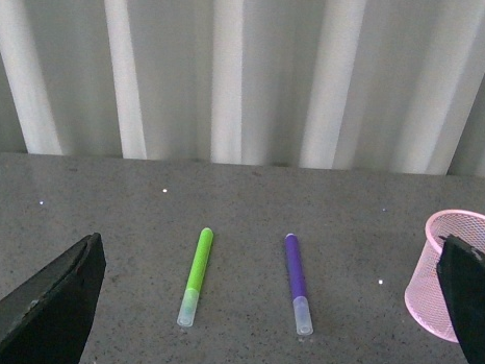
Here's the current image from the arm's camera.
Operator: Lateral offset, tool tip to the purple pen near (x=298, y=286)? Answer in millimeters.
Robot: 65 millimeters to the right
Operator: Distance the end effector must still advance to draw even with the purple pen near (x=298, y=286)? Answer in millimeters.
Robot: 242 millimeters
